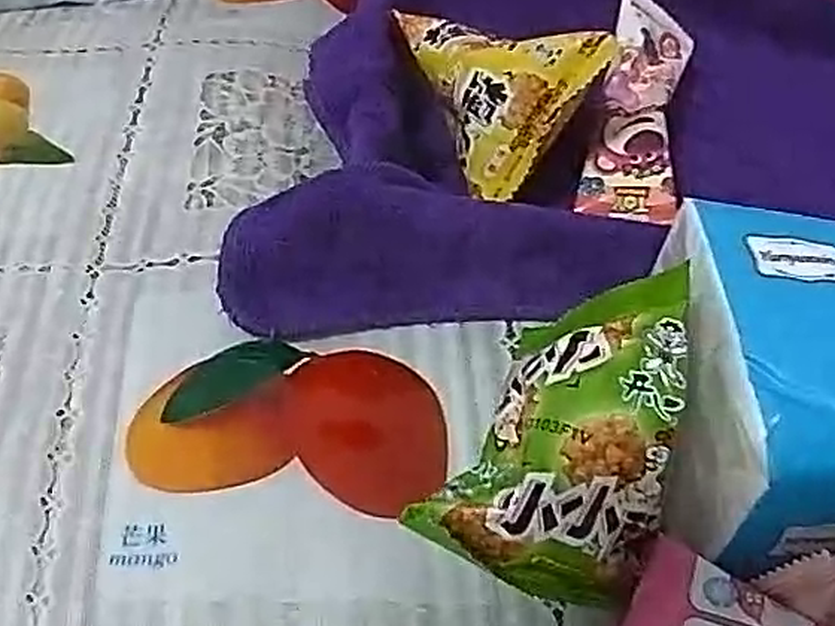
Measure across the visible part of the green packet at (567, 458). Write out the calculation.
Real size: about 7.9 cm
Endpoints: (501, 578), (675, 268)
Size in the image = sqrt((675 - 501)^2 + (578 - 268)^2) = 355 px
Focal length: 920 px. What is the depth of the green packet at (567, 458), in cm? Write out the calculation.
Distance from the camera = focal length * real size / size in the image = 920 * 7.9 / 355 = 20.5 cm
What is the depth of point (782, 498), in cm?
18.6
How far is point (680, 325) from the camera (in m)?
0.196
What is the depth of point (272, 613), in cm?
19.9
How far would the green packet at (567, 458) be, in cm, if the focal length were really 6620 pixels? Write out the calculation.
Distance from the camera = focal length * real size / size in the image = 6620 * 7.9 / 355 = 147.3 cm
